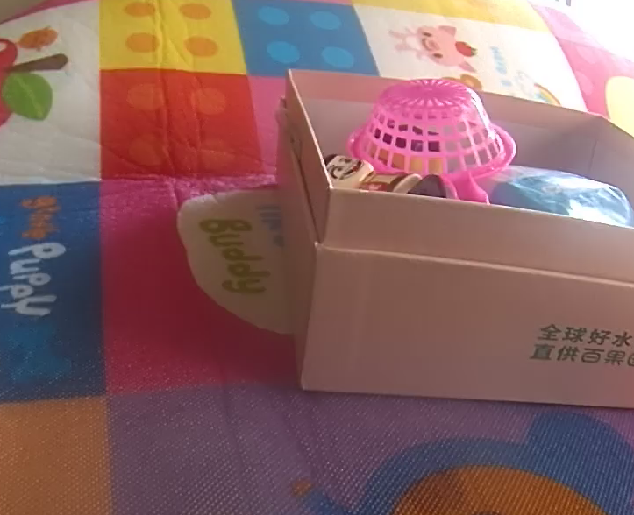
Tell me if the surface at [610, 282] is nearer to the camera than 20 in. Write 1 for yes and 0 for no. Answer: 1
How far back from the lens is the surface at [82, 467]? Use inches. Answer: 6.6 in.
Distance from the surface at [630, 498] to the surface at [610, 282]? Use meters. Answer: 0.068 m.
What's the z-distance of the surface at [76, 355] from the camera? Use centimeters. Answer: 21.3 cm.
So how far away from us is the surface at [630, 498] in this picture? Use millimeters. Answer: 183 mm.
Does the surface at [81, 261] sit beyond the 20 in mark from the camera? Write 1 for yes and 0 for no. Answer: 0
